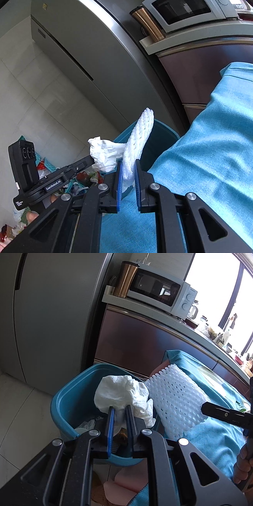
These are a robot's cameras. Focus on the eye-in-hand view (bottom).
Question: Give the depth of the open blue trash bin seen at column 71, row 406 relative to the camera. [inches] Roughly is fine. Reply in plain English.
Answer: From the lens, the open blue trash bin seen at column 71, row 406 is about 9 in away.

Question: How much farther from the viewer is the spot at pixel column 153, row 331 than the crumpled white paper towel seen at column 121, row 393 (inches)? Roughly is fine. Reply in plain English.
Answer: Subtracting the depth of the crumpled white paper towel seen at column 121, row 393 from that of the spot at pixel column 153, row 331 gives 16 in.

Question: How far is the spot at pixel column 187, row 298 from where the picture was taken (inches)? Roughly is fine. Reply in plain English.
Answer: Looking through the camera, the spot at pixel column 187, row 298 is about 21 in away.

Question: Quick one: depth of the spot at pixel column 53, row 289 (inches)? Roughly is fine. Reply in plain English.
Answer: Measured from the camera, the spot at pixel column 53, row 289 is 13 in away.

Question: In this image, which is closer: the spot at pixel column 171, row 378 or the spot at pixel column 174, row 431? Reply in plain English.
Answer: Looking at the spot at pixel column 171, row 378 and the spot at pixel column 174, row 431, what sits nearer the lens is the spot at pixel column 174, row 431.

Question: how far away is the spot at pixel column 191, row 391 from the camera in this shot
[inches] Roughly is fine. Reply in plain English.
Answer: From where the picture was taken, the spot at pixel column 191, row 391 is about 6 in away.

